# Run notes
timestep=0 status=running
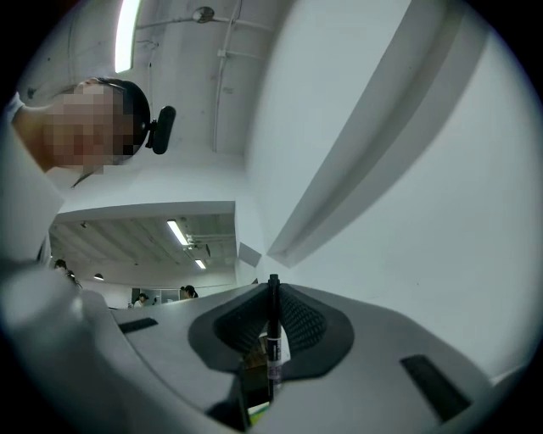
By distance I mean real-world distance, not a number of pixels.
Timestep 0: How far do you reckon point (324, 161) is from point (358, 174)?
0.160 m

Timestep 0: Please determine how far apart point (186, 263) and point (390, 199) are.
7.588 m

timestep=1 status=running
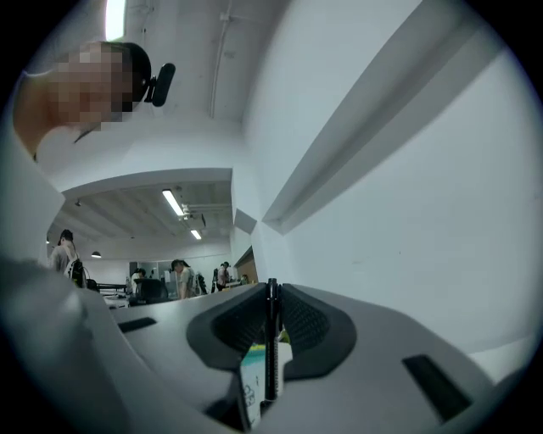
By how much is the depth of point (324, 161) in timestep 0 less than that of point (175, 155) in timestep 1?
0.767 m

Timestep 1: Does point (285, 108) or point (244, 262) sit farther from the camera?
point (244, 262)

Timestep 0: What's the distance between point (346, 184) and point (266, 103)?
0.984 m

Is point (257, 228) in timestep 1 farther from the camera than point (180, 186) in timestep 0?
nope

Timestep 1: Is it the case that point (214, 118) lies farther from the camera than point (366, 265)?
yep

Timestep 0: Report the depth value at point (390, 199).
0.314 m

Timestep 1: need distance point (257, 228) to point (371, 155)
0.922 m

